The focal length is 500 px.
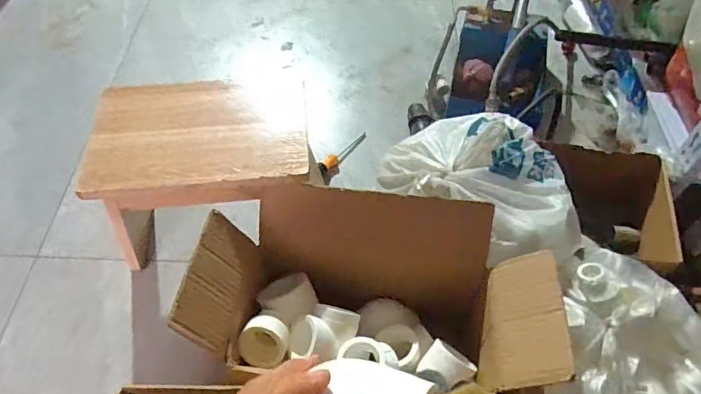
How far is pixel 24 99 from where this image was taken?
45.77 inches

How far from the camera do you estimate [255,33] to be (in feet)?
4.141

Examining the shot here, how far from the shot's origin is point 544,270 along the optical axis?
0.601 metres

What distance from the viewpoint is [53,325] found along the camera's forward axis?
2.735 feet

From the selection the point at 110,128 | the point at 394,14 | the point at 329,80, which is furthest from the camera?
the point at 394,14

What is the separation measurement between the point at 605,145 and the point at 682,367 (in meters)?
0.486

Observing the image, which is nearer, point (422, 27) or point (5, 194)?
point (5, 194)

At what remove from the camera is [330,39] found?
1245mm

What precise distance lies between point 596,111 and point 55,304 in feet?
3.698

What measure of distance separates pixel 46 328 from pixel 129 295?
0.138 m

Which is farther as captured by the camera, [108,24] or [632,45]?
[108,24]

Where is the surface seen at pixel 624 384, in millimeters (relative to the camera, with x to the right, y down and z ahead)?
(348, 238, 628)

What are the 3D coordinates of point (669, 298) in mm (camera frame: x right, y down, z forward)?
(440, 139, 683)

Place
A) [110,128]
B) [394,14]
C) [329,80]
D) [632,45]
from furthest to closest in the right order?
[394,14], [329,80], [632,45], [110,128]

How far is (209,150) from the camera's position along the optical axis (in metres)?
0.705

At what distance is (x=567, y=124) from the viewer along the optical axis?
1.096 metres

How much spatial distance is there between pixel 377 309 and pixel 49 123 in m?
0.890

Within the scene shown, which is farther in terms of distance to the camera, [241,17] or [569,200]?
[241,17]

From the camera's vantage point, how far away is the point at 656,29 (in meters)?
0.925

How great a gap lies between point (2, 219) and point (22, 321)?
0.279 m

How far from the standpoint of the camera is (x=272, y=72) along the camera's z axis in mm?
1190

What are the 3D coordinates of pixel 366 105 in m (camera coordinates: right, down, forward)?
(0.036, -0.205, 1.109)

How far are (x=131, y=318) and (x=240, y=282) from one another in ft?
1.015
